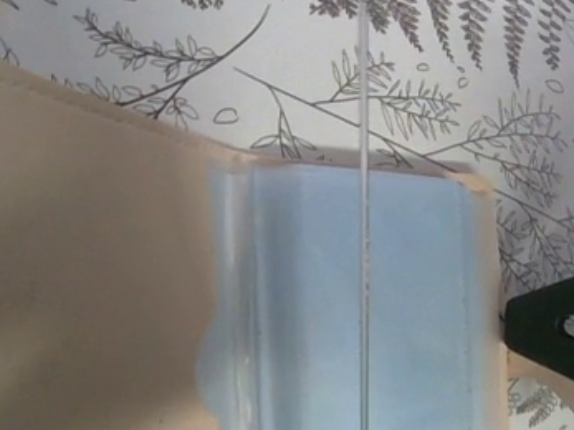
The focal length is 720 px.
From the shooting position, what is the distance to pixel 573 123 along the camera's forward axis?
0.836ft

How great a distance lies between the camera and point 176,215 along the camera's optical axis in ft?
0.54

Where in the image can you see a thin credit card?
(364, 179)

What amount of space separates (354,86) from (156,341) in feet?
0.32

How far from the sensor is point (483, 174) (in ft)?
0.74

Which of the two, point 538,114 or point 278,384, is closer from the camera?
point 278,384

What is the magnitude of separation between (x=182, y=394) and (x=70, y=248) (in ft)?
0.13

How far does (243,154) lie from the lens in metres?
0.19

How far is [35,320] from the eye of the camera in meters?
0.13

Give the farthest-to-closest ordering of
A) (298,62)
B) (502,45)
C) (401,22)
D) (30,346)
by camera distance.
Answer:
(502,45) → (401,22) → (298,62) → (30,346)

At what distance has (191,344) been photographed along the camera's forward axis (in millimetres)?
160

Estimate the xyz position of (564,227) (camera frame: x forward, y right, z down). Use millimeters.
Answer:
(242, 97, 4)

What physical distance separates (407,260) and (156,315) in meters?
0.08

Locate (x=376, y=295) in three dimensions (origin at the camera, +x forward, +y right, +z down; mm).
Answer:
(193, 25, 22)

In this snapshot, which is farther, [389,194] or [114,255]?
[389,194]

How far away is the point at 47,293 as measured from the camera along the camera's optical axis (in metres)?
0.14

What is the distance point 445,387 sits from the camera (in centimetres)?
20.1
